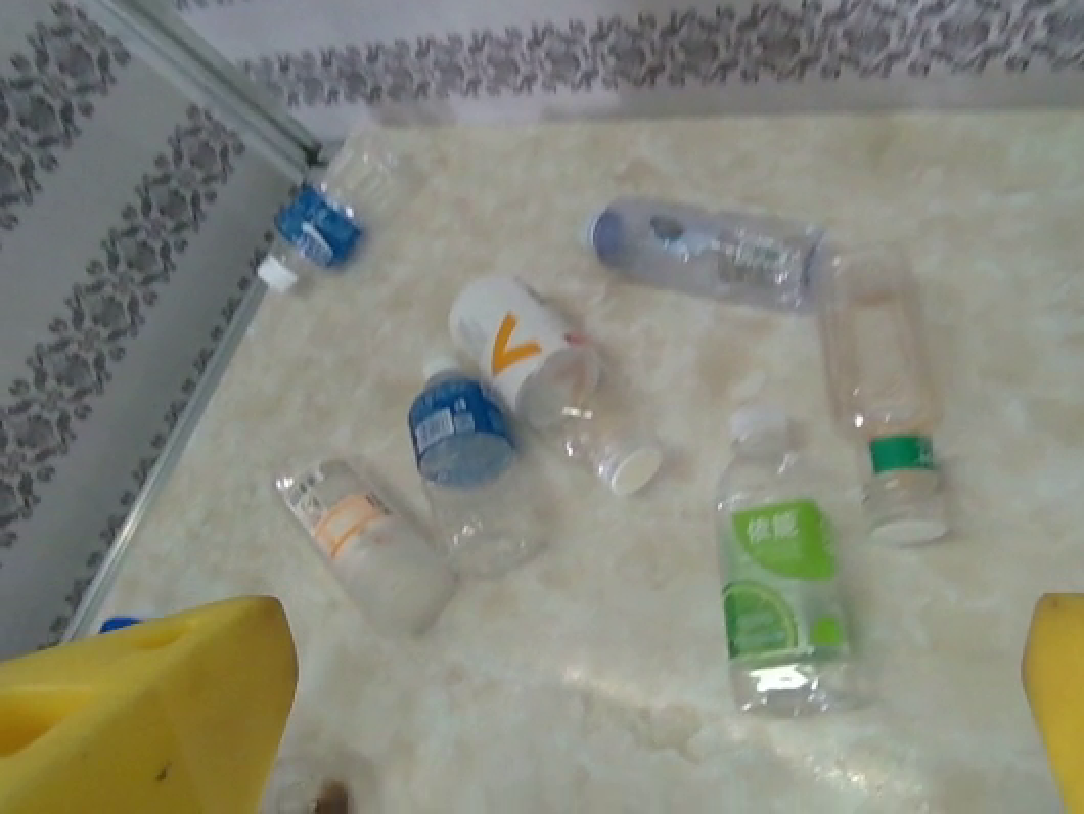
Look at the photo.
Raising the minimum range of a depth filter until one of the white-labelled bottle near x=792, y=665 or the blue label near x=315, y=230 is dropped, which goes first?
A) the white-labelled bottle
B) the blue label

A

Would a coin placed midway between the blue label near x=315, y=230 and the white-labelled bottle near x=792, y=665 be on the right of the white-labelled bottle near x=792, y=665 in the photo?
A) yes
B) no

B

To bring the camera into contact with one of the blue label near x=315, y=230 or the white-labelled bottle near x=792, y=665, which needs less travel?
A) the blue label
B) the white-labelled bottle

B

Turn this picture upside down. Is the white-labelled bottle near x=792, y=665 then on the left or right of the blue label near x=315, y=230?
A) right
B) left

B

